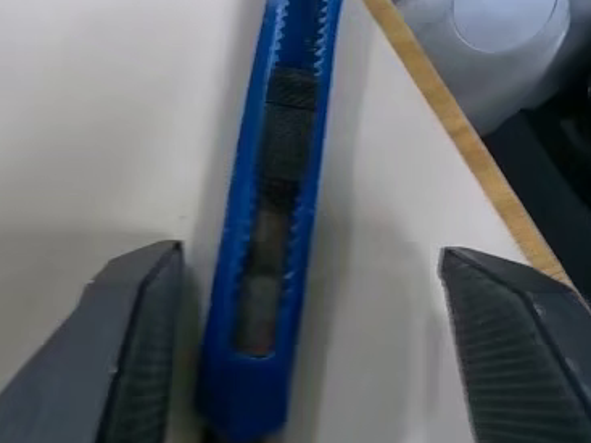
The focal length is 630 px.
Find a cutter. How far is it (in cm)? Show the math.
Pixel: (279, 152)
Endpoints: (223, 238), (308, 251)
Apparent size = √((308 − 223)² + (251 − 238)²) = 86 px
True size ≈ 1.4 cm
Depth = focal length × true size ÷ apparent size = 630 × 1.4 ÷ 86 = 10.3 cm
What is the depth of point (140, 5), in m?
0.122
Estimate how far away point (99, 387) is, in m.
0.065
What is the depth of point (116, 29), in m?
0.119
